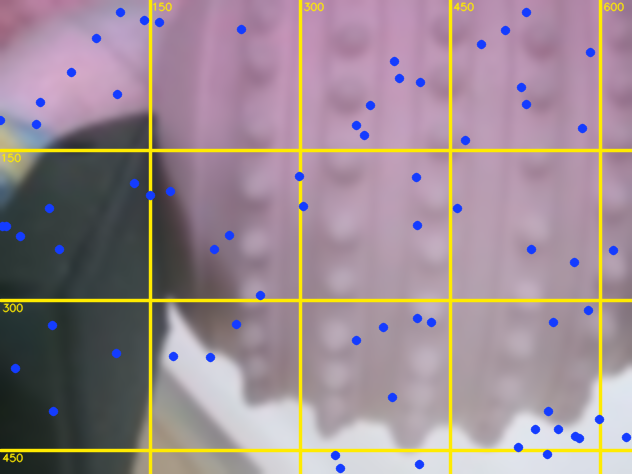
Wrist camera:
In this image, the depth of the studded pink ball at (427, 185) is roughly 9 cm.
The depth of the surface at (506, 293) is 9 cm.
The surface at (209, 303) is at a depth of 10 cm.
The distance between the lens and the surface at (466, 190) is 9 cm.
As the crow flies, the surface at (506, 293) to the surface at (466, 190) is 1 cm.
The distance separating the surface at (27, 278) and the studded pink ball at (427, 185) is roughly 3 cm.
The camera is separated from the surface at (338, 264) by 9 cm.
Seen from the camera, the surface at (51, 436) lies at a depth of 7 cm.
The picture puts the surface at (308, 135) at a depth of 9 cm.
